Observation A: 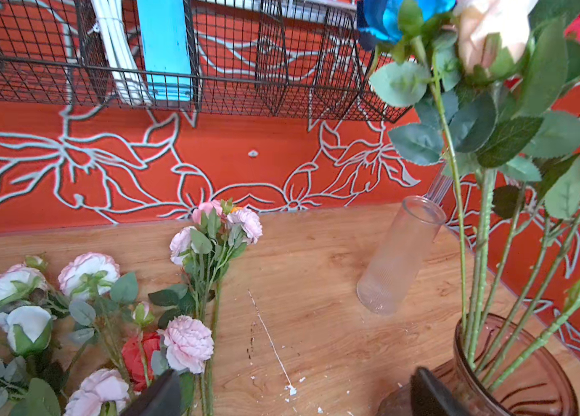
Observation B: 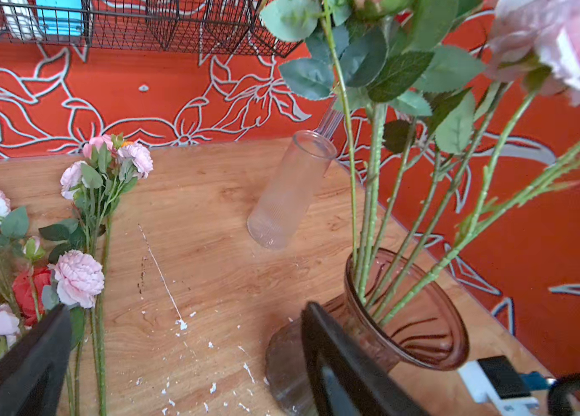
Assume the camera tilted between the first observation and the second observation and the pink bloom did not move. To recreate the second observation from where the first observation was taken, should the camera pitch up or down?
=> down
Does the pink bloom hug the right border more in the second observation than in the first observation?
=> no
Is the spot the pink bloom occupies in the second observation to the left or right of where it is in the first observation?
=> left
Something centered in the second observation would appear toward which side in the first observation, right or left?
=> right
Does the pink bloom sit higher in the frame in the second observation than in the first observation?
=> yes
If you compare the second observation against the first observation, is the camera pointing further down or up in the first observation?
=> up
